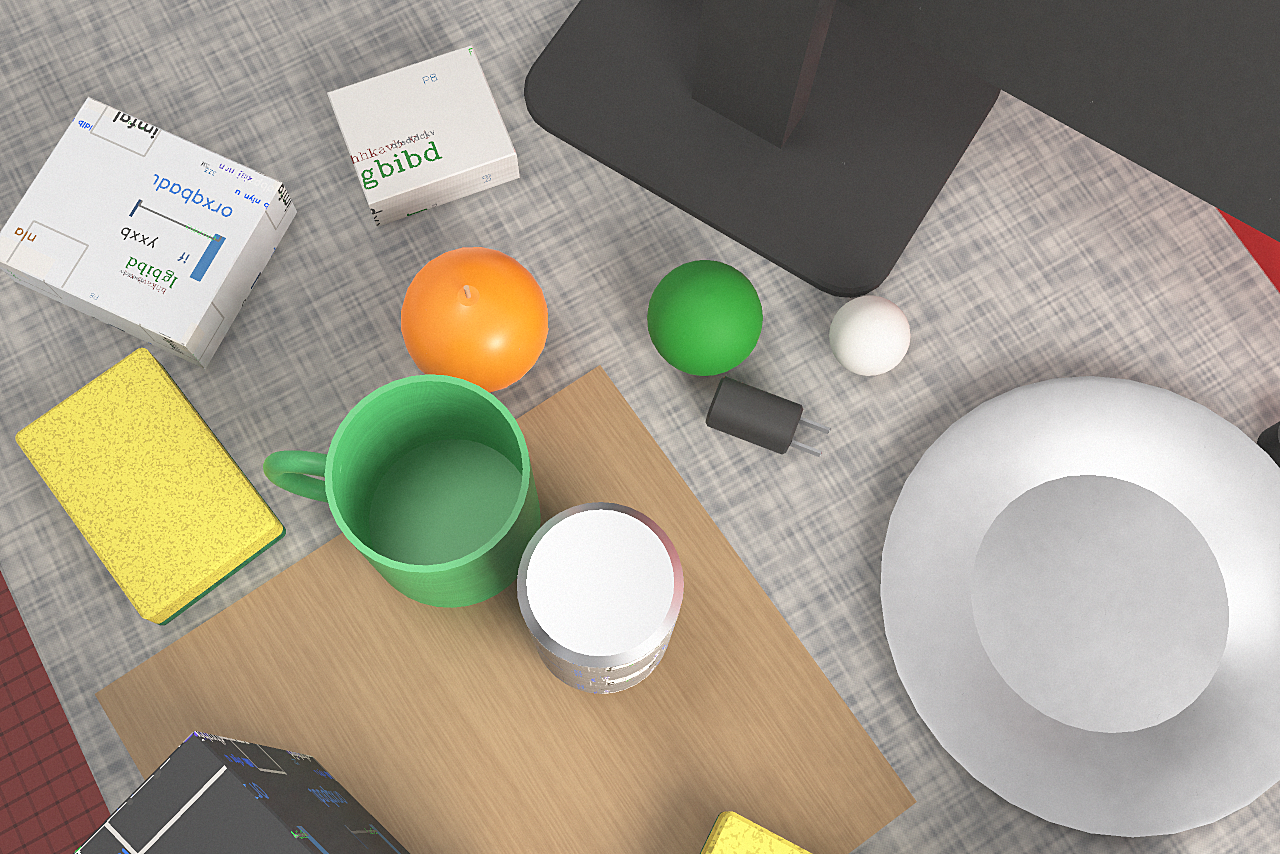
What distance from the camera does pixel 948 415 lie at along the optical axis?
685mm

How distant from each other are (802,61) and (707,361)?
5.76 inches

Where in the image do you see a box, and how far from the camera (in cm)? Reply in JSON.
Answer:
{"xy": [145, 231], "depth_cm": 66.4}

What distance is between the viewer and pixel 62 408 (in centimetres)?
64.8

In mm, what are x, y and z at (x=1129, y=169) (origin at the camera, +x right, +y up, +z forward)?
(262, 138, 725)

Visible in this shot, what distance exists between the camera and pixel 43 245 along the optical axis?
660 millimetres

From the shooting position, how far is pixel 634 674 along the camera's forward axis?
0.58m

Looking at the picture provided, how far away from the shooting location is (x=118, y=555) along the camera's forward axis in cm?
62.9

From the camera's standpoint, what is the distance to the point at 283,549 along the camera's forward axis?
0.66 m

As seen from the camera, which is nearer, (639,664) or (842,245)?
(639,664)

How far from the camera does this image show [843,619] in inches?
25.77

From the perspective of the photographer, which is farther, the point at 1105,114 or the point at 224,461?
the point at 224,461

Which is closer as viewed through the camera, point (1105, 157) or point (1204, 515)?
point (1204, 515)

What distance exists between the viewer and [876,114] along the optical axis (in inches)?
28.33

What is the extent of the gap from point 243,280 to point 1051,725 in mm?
448

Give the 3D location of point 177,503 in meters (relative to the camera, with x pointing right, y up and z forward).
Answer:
(-0.217, -0.036, 0.637)

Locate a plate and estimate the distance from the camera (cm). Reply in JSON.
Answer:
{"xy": [1094, 604], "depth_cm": 65.5}

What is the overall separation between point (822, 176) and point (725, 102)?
63 mm

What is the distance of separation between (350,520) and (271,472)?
4.0cm
